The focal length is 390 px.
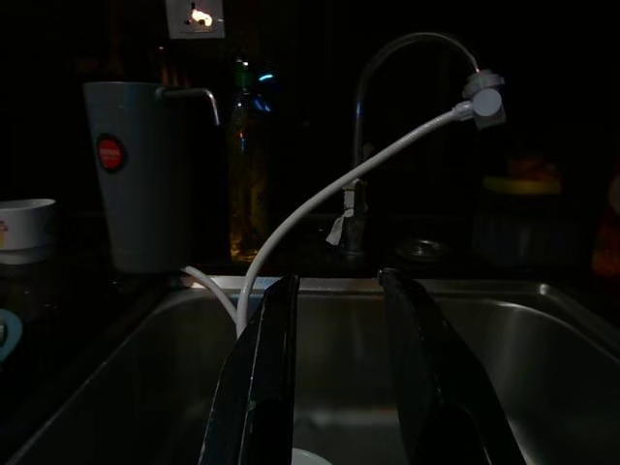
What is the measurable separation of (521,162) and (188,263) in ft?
1.558

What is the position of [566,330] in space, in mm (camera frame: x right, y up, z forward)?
(291, -121, 438)

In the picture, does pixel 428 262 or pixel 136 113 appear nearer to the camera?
pixel 136 113

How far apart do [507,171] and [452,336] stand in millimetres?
542

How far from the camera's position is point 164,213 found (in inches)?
19.85

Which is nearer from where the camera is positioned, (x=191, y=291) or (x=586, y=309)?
(x=586, y=309)

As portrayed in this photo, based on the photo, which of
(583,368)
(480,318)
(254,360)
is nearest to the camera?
(254,360)

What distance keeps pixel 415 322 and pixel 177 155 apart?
47.0cm

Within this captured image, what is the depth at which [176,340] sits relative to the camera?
1.586 feet

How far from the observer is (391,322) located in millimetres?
95

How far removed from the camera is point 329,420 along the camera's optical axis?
512 mm

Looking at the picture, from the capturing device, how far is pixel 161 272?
0.521 meters

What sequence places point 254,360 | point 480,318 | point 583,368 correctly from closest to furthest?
point 254,360 < point 583,368 < point 480,318

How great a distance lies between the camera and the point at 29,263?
54.9cm

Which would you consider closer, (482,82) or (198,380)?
(482,82)

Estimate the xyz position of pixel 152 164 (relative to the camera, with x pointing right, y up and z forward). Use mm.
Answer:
(-192, 74, 482)

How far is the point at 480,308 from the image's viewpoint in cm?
49.2

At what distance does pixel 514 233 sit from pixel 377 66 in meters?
0.292

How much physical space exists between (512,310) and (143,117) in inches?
19.94

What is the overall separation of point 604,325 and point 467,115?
10.46 inches

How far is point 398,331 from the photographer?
88 mm

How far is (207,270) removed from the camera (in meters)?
0.548

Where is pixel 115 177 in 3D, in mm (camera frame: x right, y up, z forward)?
(-238, 57, 483)
